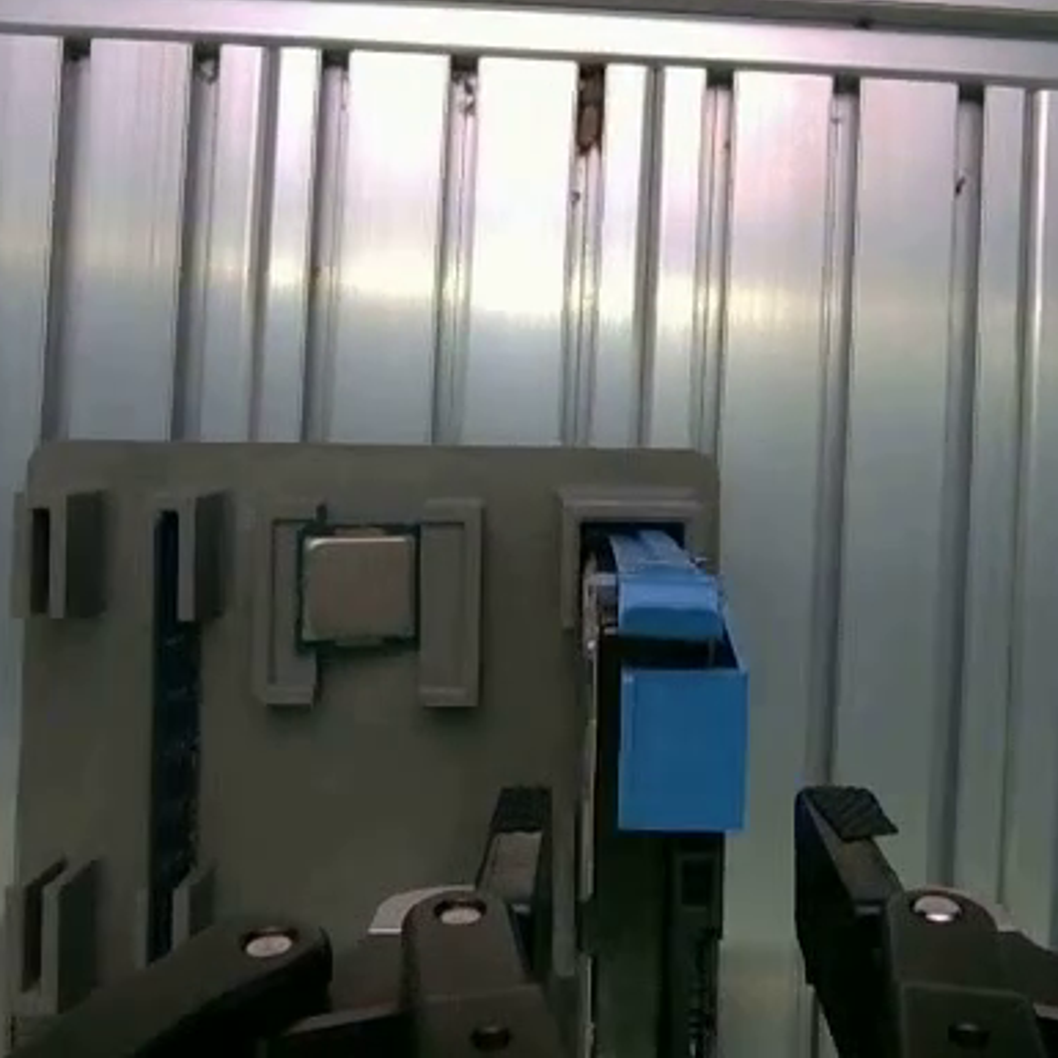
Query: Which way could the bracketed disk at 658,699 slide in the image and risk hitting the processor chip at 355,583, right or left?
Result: left
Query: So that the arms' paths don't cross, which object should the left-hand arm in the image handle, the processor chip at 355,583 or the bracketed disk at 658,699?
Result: the processor chip
